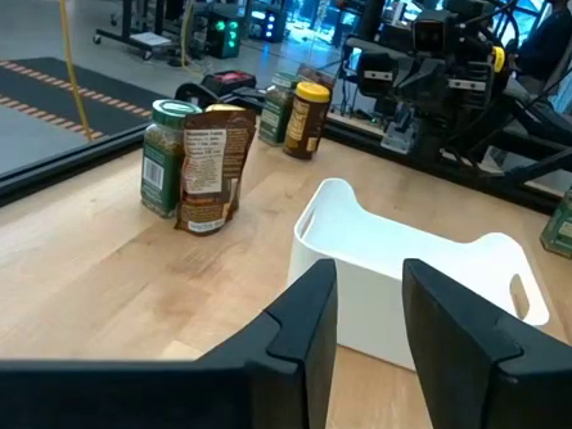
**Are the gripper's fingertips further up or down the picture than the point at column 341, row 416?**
Up.

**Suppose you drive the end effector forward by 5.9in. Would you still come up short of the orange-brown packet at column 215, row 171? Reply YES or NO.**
YES.

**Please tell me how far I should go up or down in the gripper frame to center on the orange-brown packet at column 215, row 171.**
1.7in down.

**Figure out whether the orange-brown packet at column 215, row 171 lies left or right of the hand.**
Left.

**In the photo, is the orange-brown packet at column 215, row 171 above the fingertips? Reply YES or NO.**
YES.

